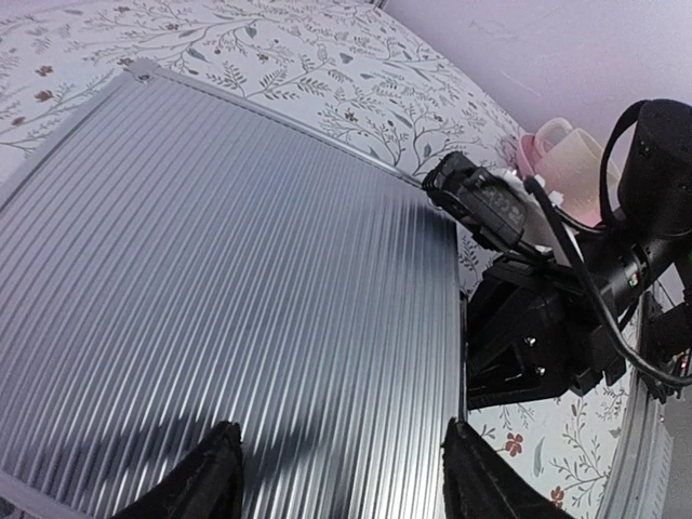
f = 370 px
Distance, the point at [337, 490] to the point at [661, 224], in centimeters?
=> 20.1 centimeters
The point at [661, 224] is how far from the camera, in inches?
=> 5.7 inches
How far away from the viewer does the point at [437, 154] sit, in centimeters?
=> 36.0 centimeters
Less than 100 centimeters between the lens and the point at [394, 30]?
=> yes
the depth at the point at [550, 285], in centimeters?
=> 16.8 centimeters
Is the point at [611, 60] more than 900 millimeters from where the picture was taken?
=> no
